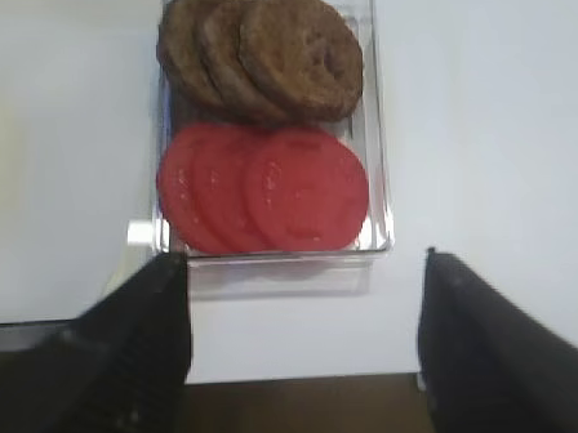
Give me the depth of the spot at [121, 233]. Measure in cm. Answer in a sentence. The spot at [121, 233] sits 40.3 cm from the camera.
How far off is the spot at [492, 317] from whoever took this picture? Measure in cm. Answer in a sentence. The distance from the camera to the spot at [492, 317] is 9.1 cm.
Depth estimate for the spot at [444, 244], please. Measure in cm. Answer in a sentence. As far as I can tell, the spot at [444, 244] is 39.6 cm from the camera.
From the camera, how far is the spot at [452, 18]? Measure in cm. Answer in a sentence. Seen from the camera, the spot at [452, 18] lies at a depth of 43.7 cm.
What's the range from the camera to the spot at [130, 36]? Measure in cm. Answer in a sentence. The estimated depth of the spot at [130, 36] from the camera is 44.1 cm.
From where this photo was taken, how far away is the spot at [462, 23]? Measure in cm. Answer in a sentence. Relative to the camera, the spot at [462, 23] sits at a depth of 43.6 cm.
